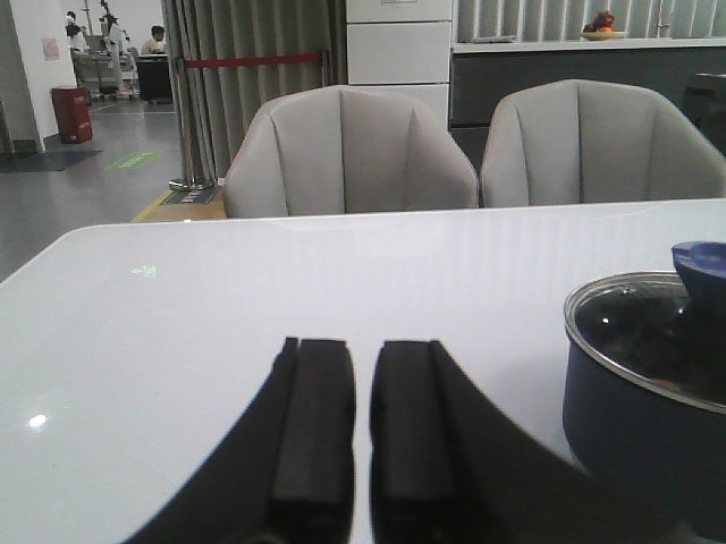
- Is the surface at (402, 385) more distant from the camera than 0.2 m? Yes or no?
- No
